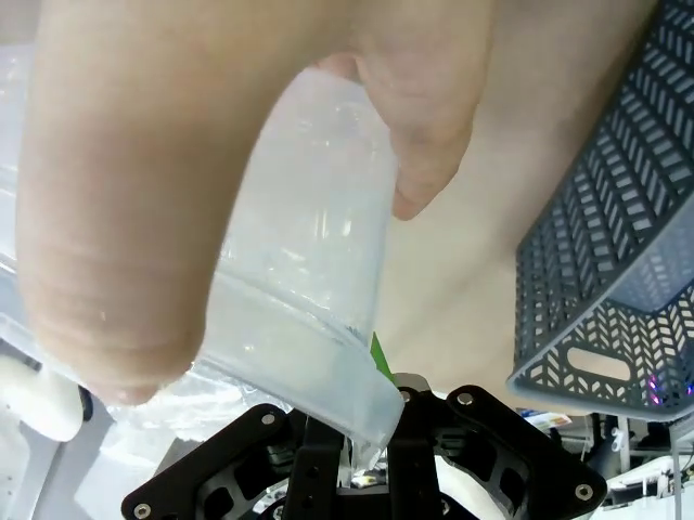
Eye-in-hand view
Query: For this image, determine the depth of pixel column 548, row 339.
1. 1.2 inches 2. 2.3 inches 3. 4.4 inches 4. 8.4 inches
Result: 4.
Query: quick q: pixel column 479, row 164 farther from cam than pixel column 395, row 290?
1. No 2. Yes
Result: 1.
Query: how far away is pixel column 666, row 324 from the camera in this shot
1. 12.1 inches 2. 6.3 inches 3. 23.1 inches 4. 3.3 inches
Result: 1.
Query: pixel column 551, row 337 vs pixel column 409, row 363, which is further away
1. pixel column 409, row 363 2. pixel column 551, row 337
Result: 1.
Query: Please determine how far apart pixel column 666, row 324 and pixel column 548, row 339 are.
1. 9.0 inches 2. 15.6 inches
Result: 1.
